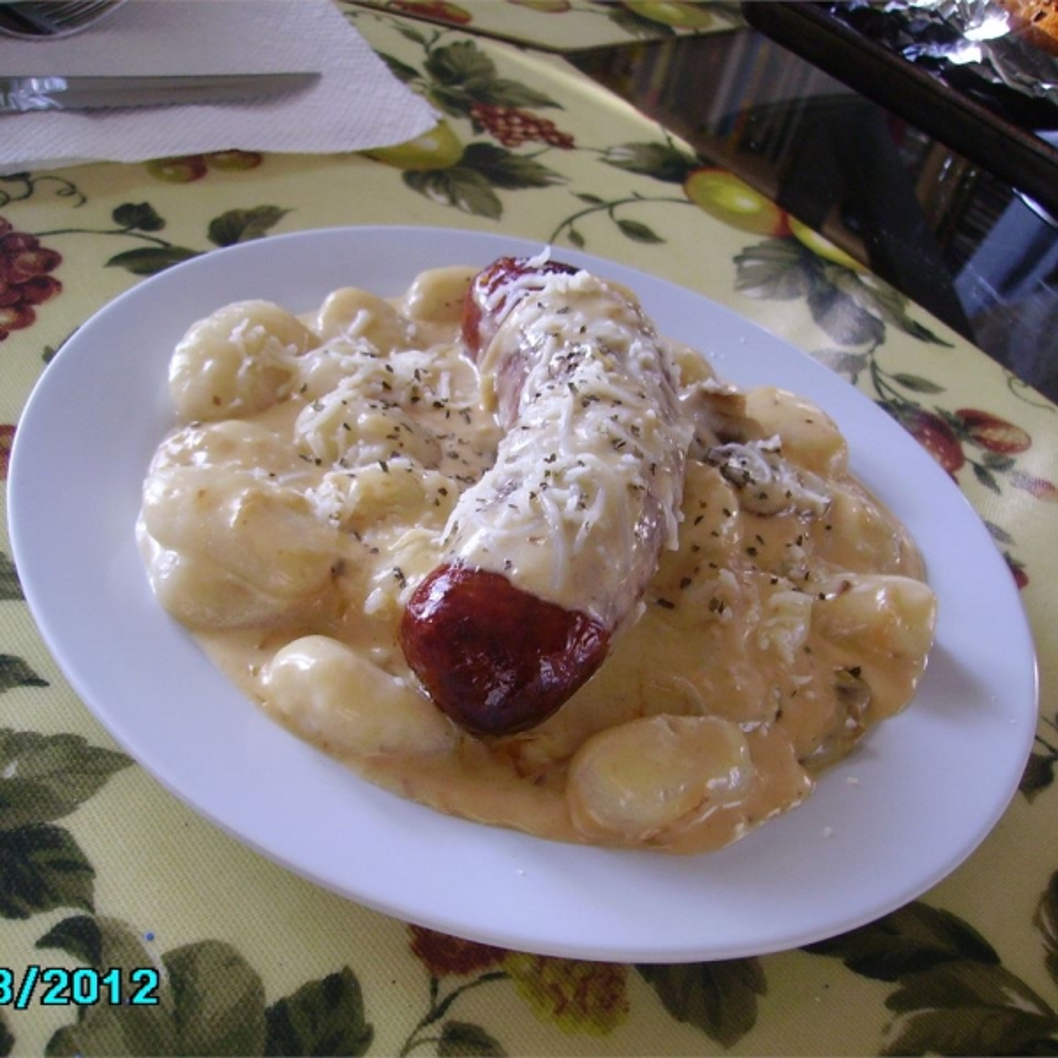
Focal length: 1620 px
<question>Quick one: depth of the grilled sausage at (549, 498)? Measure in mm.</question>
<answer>360 mm</answer>
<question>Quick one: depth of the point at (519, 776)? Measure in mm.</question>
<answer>359 mm</answer>
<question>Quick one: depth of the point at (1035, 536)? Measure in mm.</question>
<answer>497 mm</answer>
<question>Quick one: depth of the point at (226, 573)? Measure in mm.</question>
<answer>371 mm</answer>
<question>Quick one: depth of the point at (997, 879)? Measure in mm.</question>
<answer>384 mm</answer>
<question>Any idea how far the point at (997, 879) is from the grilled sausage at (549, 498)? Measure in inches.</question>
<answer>5.5 in</answer>
